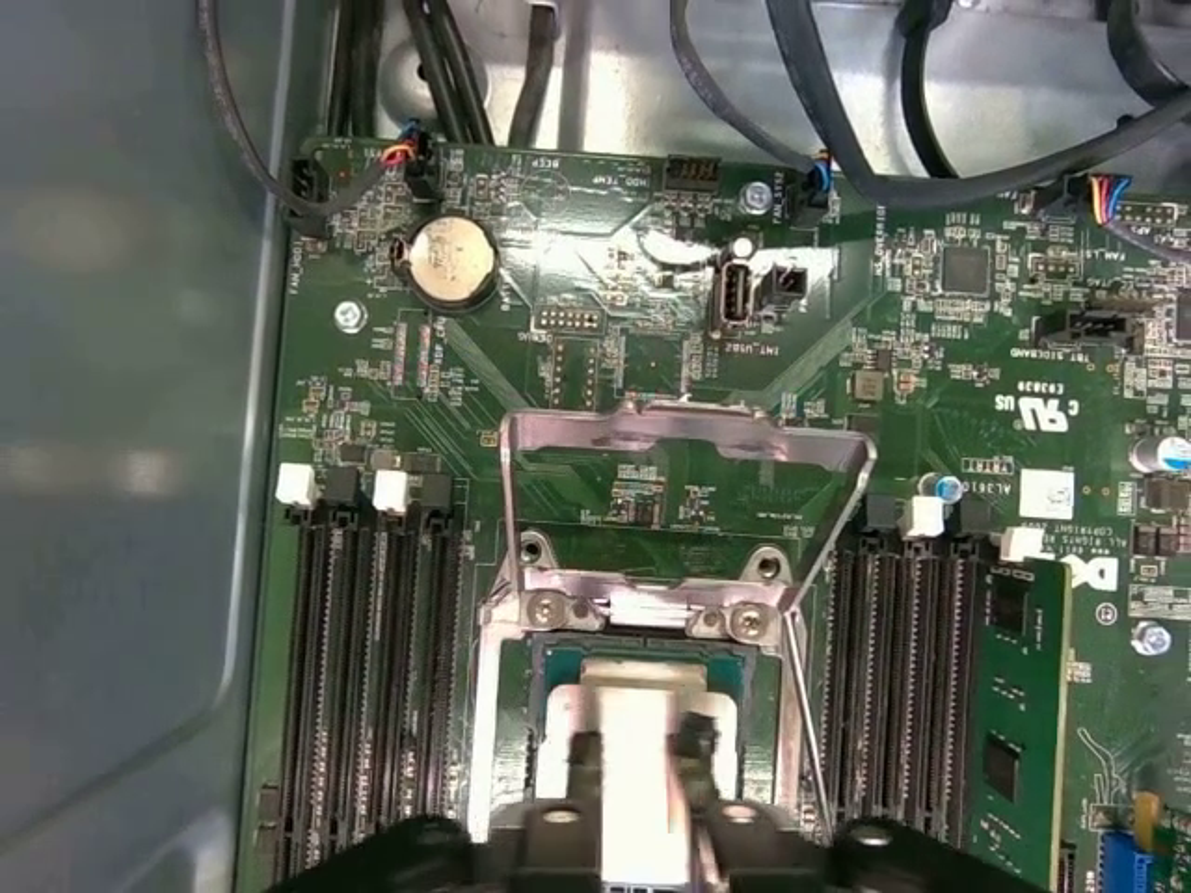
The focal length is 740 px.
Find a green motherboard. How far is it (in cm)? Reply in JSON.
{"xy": [998, 345], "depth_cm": 17.7}
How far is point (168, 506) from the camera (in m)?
0.137
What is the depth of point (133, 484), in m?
0.125
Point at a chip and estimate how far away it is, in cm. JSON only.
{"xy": [964, 265], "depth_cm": 17.7}
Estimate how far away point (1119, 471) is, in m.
0.176
